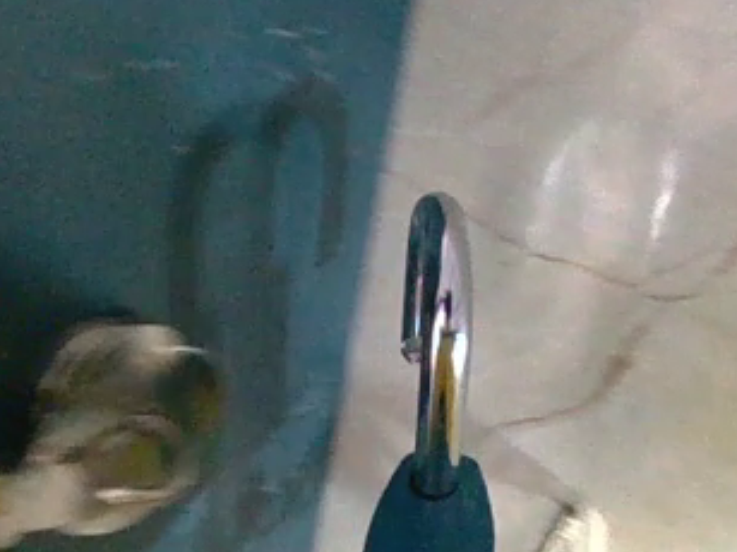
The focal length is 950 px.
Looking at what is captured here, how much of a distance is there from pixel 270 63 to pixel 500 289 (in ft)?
0.13

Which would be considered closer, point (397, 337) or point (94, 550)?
point (94, 550)

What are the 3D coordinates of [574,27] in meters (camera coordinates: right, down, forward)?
(0.020, -0.024, 0.090)

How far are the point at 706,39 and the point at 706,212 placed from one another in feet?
0.05

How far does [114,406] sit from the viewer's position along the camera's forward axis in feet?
0.27

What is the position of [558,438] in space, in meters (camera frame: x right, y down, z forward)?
(0.022, 0.019, 0.111)

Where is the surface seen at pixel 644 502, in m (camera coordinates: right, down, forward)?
(0.032, 0.026, 0.107)

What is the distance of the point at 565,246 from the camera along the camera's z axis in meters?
0.10

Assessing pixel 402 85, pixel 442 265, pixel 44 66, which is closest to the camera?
pixel 44 66

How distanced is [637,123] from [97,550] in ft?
0.22

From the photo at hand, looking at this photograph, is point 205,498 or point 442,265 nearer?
point 442,265

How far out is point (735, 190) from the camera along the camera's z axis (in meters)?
0.09

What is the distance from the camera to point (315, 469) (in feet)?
0.43

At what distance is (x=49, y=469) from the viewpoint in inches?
3.02

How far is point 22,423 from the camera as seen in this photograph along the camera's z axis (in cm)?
7.4

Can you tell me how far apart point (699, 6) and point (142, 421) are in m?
0.06

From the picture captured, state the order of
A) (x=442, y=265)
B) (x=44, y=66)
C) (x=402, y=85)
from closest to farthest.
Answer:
(x=44, y=66), (x=442, y=265), (x=402, y=85)

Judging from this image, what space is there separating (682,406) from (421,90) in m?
0.04

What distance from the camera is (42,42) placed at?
0.06m

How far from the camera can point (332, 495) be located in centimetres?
13.8

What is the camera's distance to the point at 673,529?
0.348ft

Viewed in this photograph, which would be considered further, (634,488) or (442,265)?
(634,488)
